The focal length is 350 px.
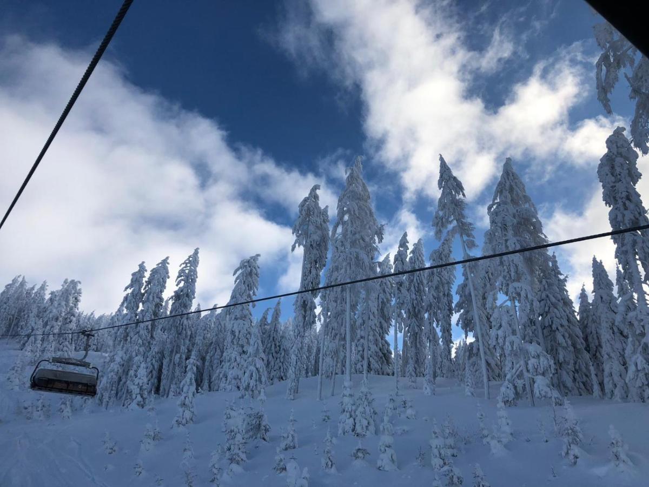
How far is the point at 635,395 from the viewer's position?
17.0m

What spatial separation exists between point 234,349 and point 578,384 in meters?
26.3

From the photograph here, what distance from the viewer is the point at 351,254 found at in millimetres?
27875

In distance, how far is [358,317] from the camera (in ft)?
119

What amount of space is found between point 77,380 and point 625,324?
82.4 ft

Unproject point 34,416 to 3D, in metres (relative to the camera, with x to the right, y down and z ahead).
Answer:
(-27.57, 16.45, 33.03)

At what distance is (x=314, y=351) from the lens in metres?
66.1

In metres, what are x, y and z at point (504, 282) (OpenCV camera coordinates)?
(11.44, 2.45, 22.02)

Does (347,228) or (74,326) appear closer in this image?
(347,228)

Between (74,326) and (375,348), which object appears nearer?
(375,348)

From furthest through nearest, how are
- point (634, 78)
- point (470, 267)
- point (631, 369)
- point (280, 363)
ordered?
point (280, 363) → point (470, 267) → point (631, 369) → point (634, 78)

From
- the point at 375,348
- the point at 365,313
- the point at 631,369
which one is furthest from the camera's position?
the point at 375,348

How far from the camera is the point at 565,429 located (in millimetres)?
11414

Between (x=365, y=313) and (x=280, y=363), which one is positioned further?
(x=280, y=363)

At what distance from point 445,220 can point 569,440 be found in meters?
17.3

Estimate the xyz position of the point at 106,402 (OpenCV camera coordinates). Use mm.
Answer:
(-23682, 17226, 37656)

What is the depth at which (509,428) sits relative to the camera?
1344 centimetres

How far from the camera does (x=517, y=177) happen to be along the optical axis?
80.4 ft

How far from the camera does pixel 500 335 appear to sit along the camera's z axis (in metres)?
20.7

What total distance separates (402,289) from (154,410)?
2527 cm

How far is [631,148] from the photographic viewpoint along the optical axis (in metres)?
19.1

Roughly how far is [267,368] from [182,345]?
11.3 metres

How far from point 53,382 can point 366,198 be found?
24.2m
